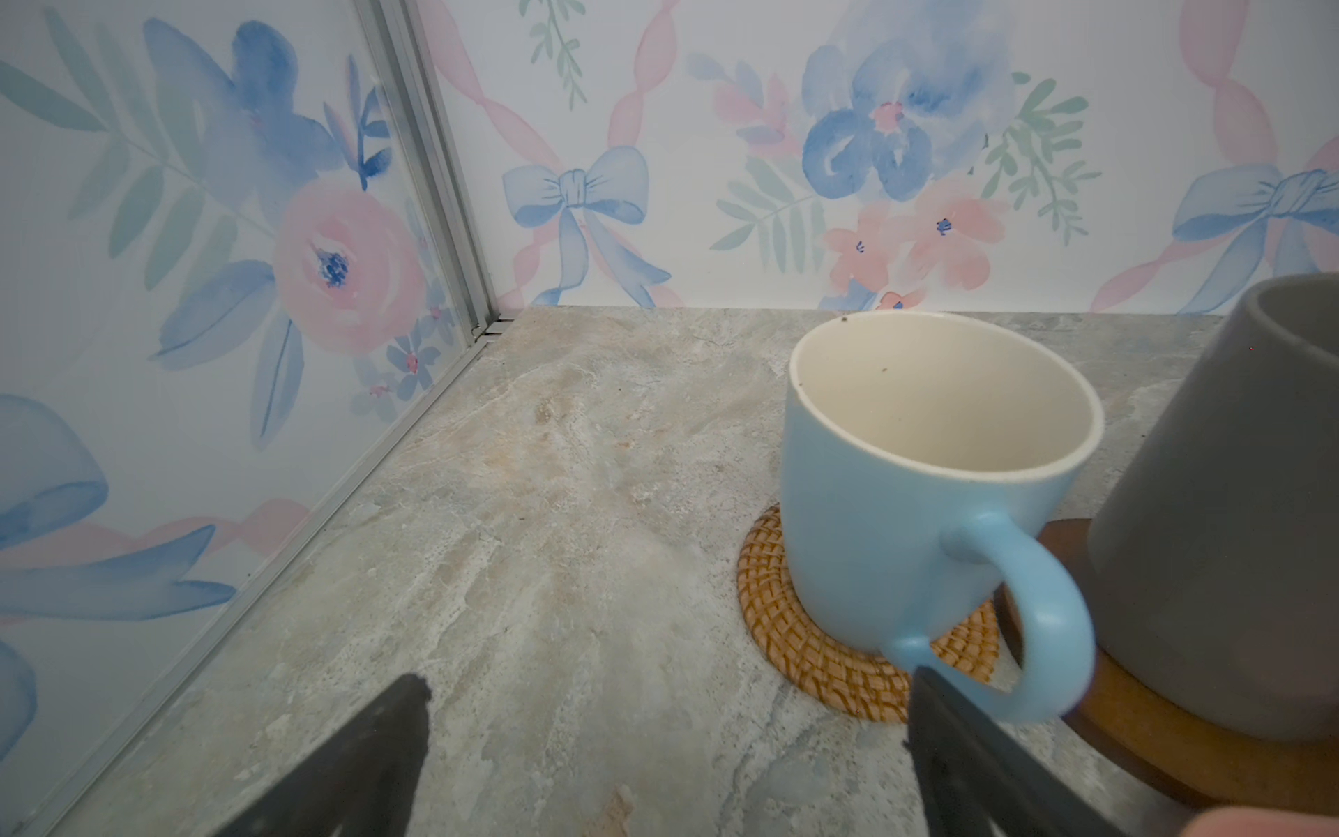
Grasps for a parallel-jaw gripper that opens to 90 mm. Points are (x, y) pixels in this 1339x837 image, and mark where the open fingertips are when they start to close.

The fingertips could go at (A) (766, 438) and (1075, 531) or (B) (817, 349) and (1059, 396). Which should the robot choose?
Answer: A

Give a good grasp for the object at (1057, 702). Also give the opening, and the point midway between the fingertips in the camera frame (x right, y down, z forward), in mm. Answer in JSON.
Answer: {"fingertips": [[764, 442], [1075, 532]], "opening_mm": 90, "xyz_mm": [77, 15, 150]}

